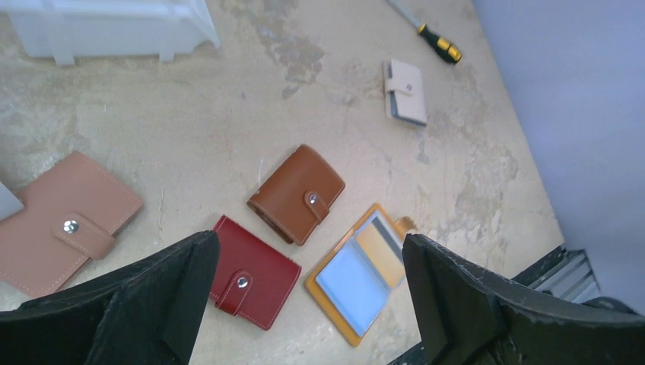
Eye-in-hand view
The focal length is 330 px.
I'd like to know the width of the brown wallet at (292, 201). Measure in cm.
My estimate is 10.6 centimetres.
how far apart the brown wallet at (292, 201) and the dark red wallet at (256, 275)
Measure in cm.
Just about 9.1 centimetres.
Range to the brown wallet at (292, 201), in cm?
It's 37.6 centimetres away.
